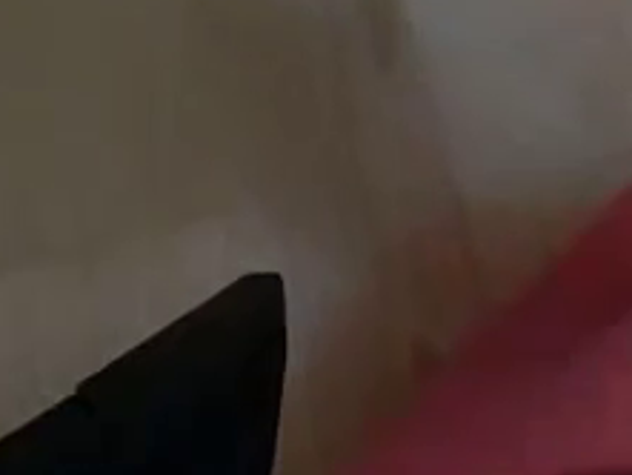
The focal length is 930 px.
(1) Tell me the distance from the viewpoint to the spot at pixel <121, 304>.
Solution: about 0.160 metres
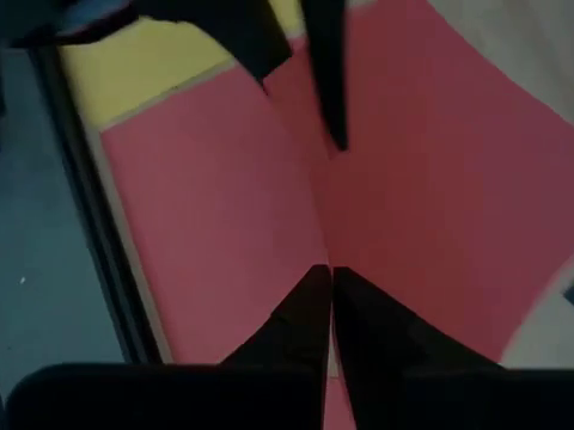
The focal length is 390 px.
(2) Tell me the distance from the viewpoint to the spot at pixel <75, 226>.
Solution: about 1.210 metres
